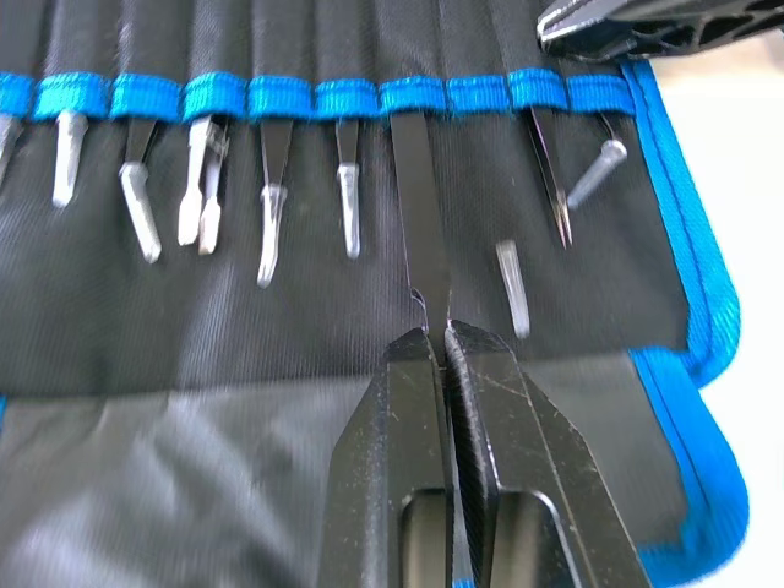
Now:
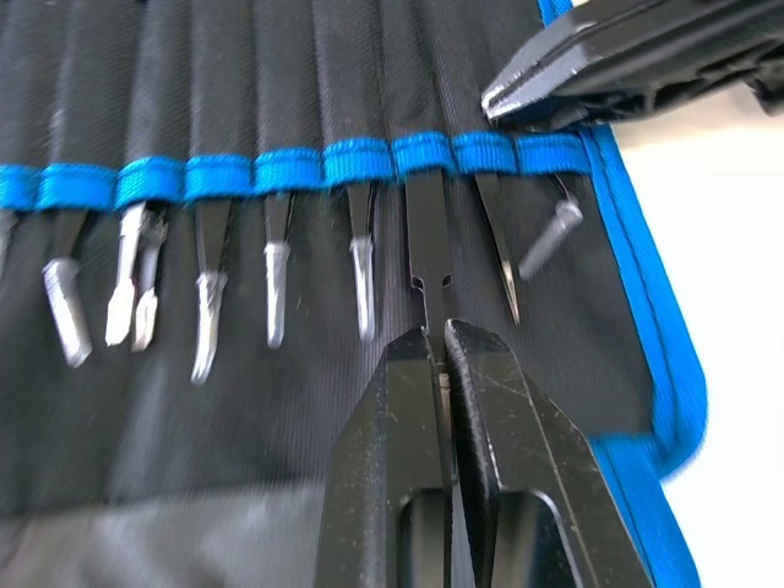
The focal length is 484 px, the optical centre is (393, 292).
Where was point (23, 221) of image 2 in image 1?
[96, 126]
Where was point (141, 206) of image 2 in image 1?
[207, 119]
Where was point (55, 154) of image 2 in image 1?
[125, 66]
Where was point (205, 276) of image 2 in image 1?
[268, 189]
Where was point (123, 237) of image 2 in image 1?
[190, 147]
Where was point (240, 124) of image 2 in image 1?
[301, 50]
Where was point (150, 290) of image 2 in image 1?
[214, 199]
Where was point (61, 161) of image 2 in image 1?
[130, 72]
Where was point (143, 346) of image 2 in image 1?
[209, 249]
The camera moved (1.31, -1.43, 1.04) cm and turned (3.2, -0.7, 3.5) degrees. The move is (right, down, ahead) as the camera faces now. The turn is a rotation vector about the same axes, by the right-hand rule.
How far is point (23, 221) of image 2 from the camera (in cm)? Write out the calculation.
Match in image 1: (96, 126)
Lens distortion: small
Without the rotation = (96, 126) rotated by (-3.2, 0.7, -3.5) degrees = (100, 174)
Parallax in x = 100 − 23 = 77 px
Pixels from centre = 100 − 393 = -293 px
Depth = (focal length × move right − pixels from centre × move ahead) / parallax = (484 × 1.31 − (-293) × 1.04) / 77 = (634.04 − (-304.72)) / 77 = 938.76 / 77 = 12.2 cm
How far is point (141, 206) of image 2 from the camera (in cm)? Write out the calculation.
Match in image 1: (207, 119)
Lens distortion: small
Without the rotation = (207, 119) rotated by (-3.2, 0.7, -3.5) degrees = (208, 161)
Parallax in x = 208 − 141 = 67 px
Pixels from centre = 208 − 393 = -185 px
Depth = (focal length × move right − pixels from centre × move ahead) / parallax = (484 × 1.31 − (-185) × 1.04) / 67 = (634.04 − (-192.4)) / 67 = 826.44 / 67 = 12.3 cm
